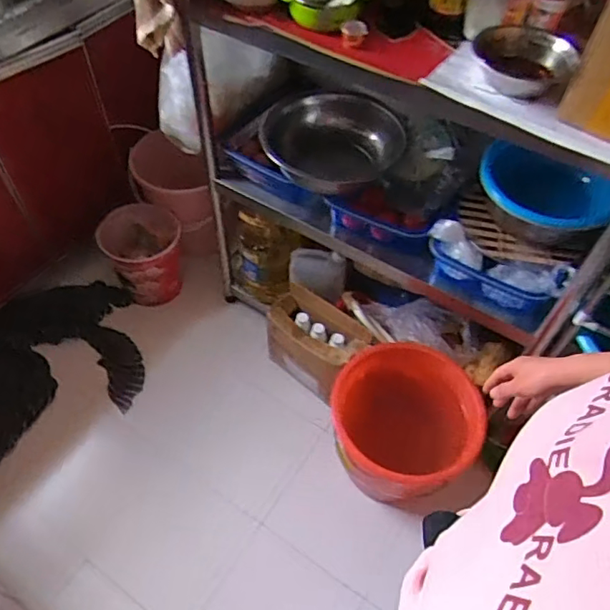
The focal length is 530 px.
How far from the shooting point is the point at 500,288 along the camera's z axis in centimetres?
105.5

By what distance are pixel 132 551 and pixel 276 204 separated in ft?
2.991

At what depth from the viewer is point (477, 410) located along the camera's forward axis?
123.7 cm

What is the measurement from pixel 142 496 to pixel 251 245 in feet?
2.351

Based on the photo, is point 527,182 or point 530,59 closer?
point 530,59

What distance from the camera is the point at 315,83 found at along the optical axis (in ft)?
4.119

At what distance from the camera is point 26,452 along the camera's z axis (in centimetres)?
139.4

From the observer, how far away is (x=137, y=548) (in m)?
1.283

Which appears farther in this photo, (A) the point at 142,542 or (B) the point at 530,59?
(A) the point at 142,542

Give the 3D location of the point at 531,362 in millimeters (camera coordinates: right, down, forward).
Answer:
(291, 74, 684)

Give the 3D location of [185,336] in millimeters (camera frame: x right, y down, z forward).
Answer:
(-370, 97, 1653)

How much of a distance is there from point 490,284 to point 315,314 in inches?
20.53

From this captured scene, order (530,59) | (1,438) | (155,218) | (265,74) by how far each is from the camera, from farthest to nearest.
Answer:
(155,218) → (1,438) → (265,74) → (530,59)

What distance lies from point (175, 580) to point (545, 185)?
1200 millimetres

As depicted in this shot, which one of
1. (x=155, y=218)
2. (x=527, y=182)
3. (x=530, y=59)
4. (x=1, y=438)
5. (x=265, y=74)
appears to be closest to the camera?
(x=530, y=59)

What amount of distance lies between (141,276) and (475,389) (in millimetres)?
983

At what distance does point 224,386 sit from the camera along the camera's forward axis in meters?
1.545

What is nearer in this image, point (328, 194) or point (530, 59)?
point (530, 59)

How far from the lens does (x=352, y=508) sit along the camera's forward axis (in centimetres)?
137.0

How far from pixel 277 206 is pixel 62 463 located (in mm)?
872

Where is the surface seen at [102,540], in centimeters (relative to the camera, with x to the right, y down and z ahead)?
(-48.9, 56.8, 128.4)

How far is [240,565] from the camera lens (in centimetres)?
129.2

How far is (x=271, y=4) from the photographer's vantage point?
3.134 ft
